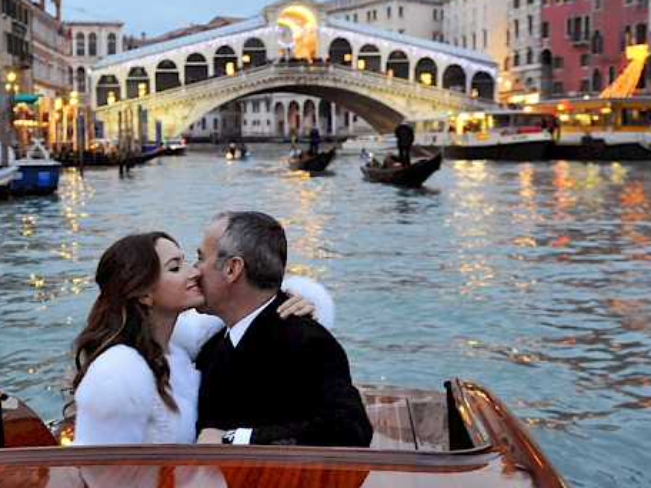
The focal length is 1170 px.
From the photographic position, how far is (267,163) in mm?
45144

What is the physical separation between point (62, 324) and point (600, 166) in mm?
30052

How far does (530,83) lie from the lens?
58787mm

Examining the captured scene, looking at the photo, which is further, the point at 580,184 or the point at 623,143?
the point at 623,143

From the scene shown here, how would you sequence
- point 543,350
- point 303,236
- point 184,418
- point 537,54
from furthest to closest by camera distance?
1. point 537,54
2. point 303,236
3. point 543,350
4. point 184,418

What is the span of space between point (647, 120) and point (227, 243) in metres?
39.6

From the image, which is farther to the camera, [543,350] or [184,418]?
[543,350]

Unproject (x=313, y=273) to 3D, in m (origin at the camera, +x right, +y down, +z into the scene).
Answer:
(-0.11, 0.27, 10.72)

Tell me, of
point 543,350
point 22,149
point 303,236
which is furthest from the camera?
point 22,149

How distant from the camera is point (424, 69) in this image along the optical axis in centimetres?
6508

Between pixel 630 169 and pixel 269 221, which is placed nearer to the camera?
pixel 269 221

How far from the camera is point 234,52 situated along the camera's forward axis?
6561cm

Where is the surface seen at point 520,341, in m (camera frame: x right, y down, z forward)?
(1.19, 0.60, 7.31)

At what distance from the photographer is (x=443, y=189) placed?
24436 mm

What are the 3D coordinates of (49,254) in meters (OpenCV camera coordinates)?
(-2.96, 0.12, 12.38)

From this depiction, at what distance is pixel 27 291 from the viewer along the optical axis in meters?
9.48

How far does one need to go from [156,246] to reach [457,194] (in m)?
20.0

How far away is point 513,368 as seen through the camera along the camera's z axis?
6525mm

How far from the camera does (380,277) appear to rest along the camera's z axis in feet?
34.1

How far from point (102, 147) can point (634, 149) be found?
18298 millimetres

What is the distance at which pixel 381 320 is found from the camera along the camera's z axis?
8138 millimetres

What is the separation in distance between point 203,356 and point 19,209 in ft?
56.9

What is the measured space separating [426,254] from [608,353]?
5322 millimetres
